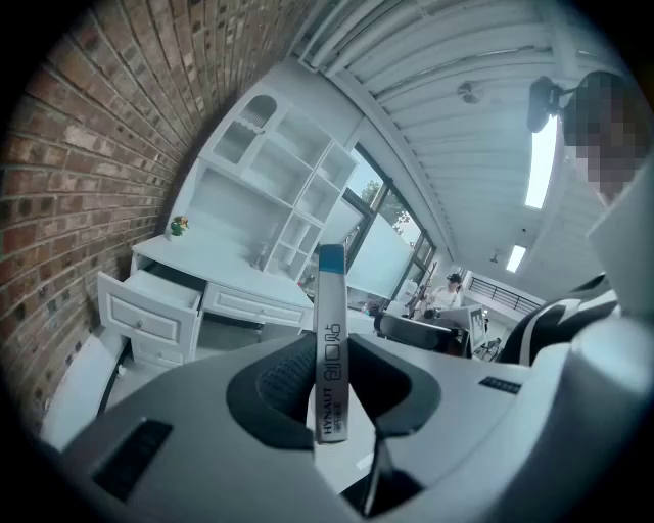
Query: How far into the scene is pixel column 446, row 250, counting from the camera?
Result: 12.1 feet
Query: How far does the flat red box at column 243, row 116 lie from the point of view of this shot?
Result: flat red box not visible
Query: Give the pixel coordinates of any box.
Result: column 331, row 337
